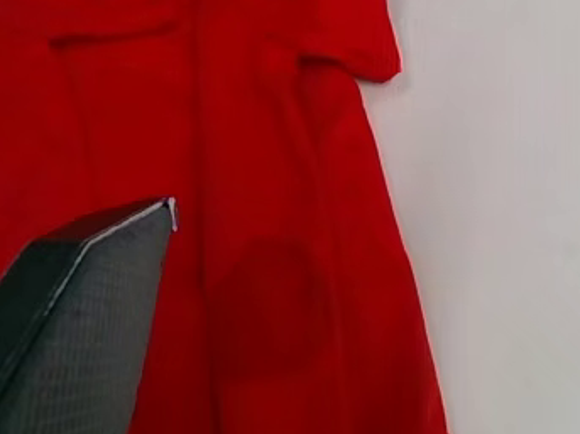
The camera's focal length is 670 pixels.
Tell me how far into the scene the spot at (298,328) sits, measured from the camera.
Looks like 18.7 cm.
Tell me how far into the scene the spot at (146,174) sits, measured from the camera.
Looks like 21.8 cm.
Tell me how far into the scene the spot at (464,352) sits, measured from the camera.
Looks like 18.6 cm.
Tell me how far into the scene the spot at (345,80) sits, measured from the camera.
Looks like 23.6 cm.
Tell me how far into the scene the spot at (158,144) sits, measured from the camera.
Looks like 22.4 cm.
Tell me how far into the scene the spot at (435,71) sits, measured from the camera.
Looks like 24.1 cm.
